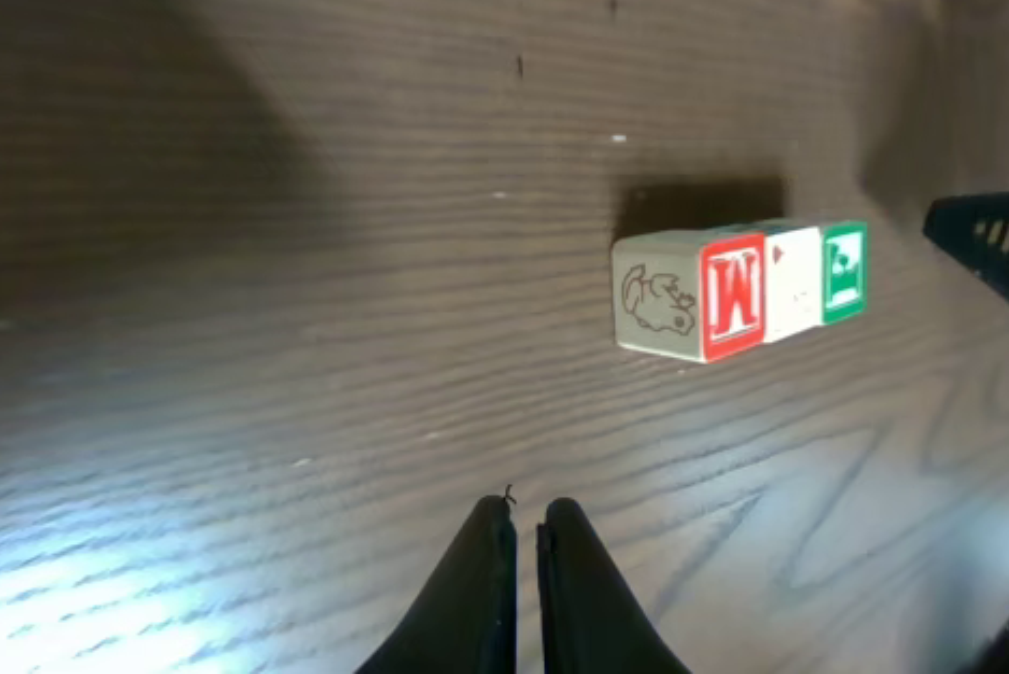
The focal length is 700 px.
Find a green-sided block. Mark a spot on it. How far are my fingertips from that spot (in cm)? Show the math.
Where the fingertips would meet: at (520, 535), depth ≈ 9.5 cm
Green-sided block: at (846, 235), depth ≈ 21.9 cm
Forward = object depth − fingertip depth = 21.9 − 9.5 = 12.4 cm
Right of the fingertips ≈ 10.1 cm
Down from the fingertips ≈ -5.0 cm
Total distance = √(forward² + right² + down²) = √(12.4² + 10.1² + (-5.0)²) = 16.8 cm
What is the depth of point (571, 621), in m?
0.062
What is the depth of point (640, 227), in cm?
20.1
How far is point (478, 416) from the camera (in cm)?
16.9
